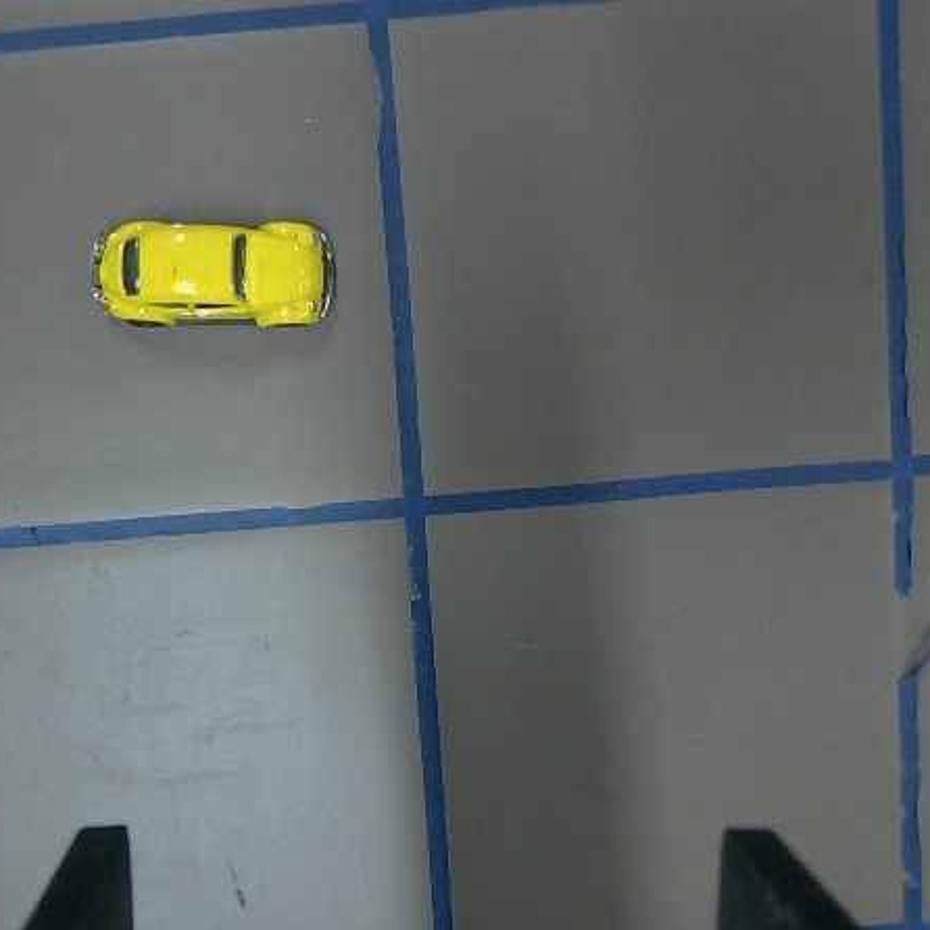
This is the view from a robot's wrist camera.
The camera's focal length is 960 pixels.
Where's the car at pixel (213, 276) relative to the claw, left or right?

For the car at pixel (213, 276), it's left.

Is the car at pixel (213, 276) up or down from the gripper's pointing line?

Shift up.

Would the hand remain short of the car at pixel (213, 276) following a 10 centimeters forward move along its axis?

yes

